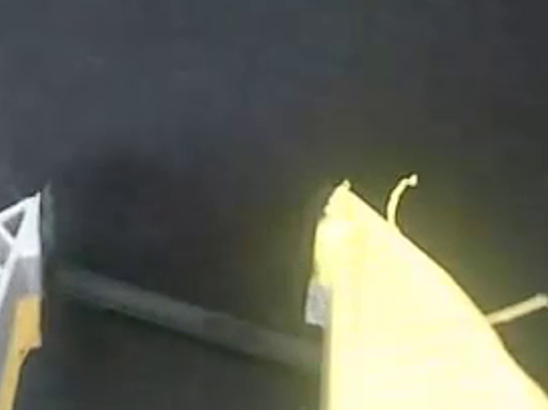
Query: How far is the point at (x=225, y=95) from me, looking through this camera?
Result: Roughly 134 mm
Query: What's the depth to the point at (x=418, y=382)?
Result: Roughly 95 mm
Query: Need depth of the point at (x=410, y=330) from the camera.
Result: Roughly 102 mm
Query: How much distance separates the camera from the point at (x=71, y=163)?
Result: Roughly 131 mm
Query: If I'm looking through this camera, how far away is the point at (x=211, y=396)?
Result: Roughly 139 mm
Query: Camera-to-point at (x=378, y=165) range?
Result: Roughly 140 mm
Query: In this picture, how far from the camera is the point at (x=19, y=109)?
Result: Roughly 129 mm
